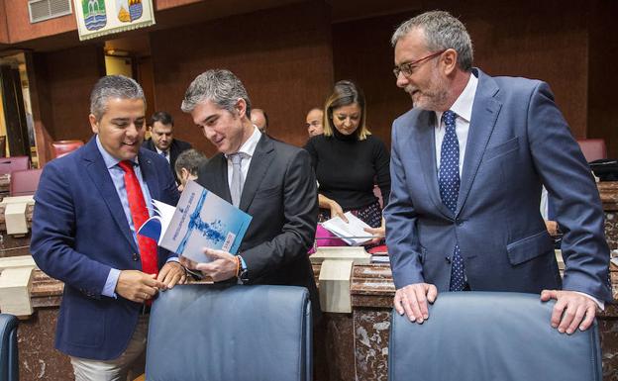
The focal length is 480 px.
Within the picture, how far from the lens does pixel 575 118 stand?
4.40 metres

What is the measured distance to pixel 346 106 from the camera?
8.07 ft

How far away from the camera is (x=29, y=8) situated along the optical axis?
578 cm

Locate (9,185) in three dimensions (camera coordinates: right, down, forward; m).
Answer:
(-2.70, -0.04, 4.34)

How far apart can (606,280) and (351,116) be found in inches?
63.6

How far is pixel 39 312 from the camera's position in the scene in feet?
5.54

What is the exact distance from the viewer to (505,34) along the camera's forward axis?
445cm

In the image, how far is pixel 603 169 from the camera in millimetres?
2846

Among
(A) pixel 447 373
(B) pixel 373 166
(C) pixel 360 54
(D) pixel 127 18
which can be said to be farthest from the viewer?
(C) pixel 360 54

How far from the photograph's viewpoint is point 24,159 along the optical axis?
18.1 feet

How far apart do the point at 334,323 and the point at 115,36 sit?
5.26 meters

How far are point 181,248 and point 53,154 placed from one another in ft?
22.5

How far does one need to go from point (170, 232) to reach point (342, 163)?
1.55 meters

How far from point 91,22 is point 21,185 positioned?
2081mm

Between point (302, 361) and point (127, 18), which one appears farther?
point (127, 18)

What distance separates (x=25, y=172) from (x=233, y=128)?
3459 millimetres

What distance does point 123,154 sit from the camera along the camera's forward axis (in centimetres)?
141

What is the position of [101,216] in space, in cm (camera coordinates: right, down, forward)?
(-59, 7, 137)

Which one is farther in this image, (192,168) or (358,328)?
(192,168)

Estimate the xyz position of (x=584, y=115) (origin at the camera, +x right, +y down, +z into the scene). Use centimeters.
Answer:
(249, -68, 435)

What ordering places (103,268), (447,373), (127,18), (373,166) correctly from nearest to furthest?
(447,373), (103,268), (373,166), (127,18)

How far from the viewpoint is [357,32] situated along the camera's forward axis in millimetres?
6875

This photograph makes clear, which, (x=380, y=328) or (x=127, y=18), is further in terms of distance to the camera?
(x=127, y=18)
